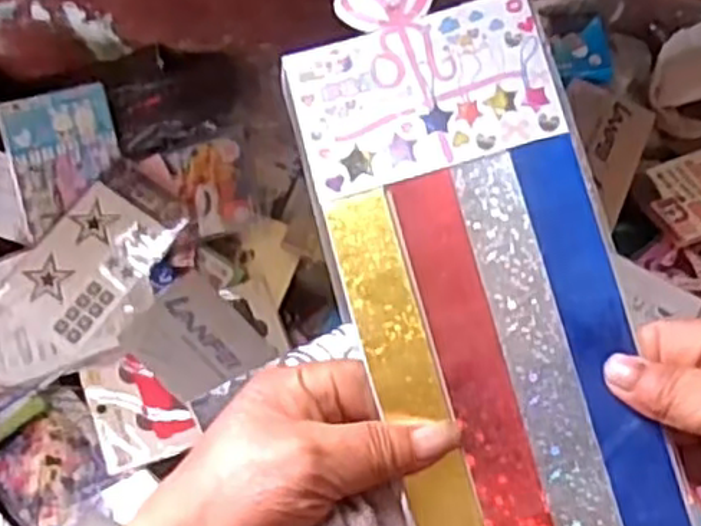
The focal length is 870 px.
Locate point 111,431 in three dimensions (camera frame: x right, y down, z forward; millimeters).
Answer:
(-204, 148, 792)

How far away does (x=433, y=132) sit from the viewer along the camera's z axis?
1.139 ft

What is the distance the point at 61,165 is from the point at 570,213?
0.621 metres

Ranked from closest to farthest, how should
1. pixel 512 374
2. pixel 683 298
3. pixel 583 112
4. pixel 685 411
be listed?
pixel 685 411, pixel 512 374, pixel 683 298, pixel 583 112

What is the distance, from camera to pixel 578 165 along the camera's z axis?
333 millimetres

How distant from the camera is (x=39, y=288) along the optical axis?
0.834 m

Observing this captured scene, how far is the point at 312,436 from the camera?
30.7 cm

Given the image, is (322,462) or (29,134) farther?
(29,134)

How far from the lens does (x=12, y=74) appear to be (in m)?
0.911

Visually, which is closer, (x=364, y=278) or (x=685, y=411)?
(x=685, y=411)

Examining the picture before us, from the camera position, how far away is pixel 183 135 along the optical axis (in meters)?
0.880

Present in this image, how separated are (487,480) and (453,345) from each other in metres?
0.053

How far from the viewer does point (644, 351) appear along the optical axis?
0.317 metres

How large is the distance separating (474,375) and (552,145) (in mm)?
96

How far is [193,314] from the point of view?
798mm

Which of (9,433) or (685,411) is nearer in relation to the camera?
(685,411)

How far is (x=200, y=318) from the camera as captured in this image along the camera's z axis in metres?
0.797

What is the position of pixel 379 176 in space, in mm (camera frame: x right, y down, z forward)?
(13, -34, 349)

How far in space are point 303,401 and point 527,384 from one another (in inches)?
3.30

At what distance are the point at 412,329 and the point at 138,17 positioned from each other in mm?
639

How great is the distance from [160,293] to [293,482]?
21.25 inches

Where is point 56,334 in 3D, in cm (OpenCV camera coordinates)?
(-25.6, 6.4, 82.1)

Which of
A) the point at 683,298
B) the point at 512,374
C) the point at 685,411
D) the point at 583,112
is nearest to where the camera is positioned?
the point at 685,411
